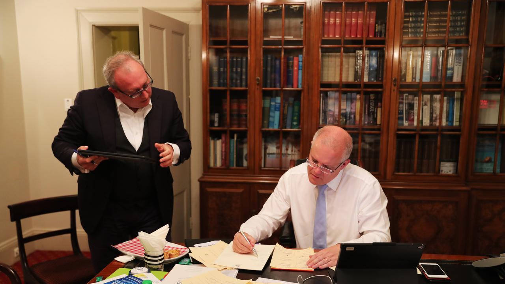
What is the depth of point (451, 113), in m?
2.81
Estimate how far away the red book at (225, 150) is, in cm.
300.8
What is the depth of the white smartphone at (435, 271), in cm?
129.1
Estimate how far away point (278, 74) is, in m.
2.88
